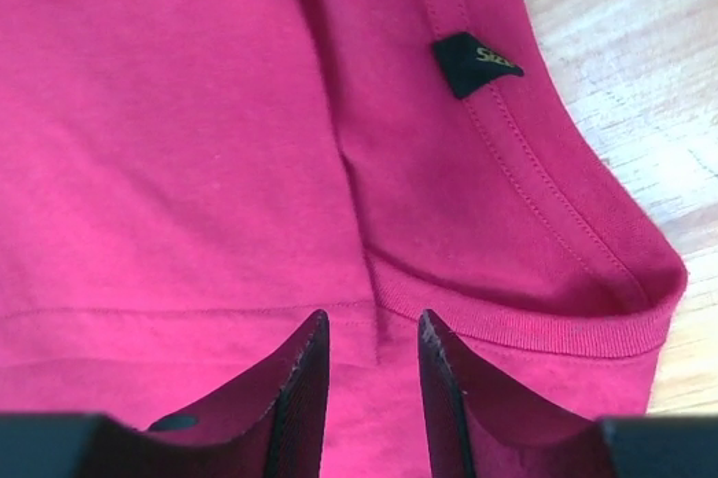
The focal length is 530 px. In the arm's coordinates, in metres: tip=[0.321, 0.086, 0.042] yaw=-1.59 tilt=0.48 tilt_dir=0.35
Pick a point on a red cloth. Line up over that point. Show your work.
Red cloth: at (212, 142)
Going straight down, the gripper lands at: (390, 287)
Gap right in the image ≈ -0.055 m
Gap up in the image ≈ 0.045 m
Image right, in the arm's axes = (cos(yaw), sin(yaw)) = (cos(-1.59), sin(-1.59)) = (-0.019, -1.000)
Image up, in the arm's axes = (-sin(yaw), cos(yaw)) = (1.000, -0.019)
Move = gap right × image right + gap up × image up = -0.055 × (-0.019, -1.000) + 0.045 × (1.000, -0.019) = (0.046, 0.054) m
Goal = tip + move = (0.321, 0.086) + (0.046, 0.054) = (0.367, 0.140) m
Distance to move = √(0.046² + 0.054²) = 0.071 m
Lined up before moving (within 0.02 m)? 0.071 ≥ 0.02, so no
